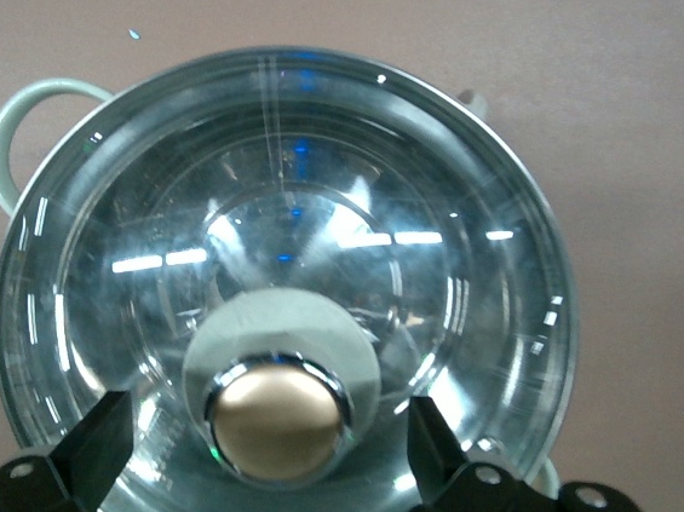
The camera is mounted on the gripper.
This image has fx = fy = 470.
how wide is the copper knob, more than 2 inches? no
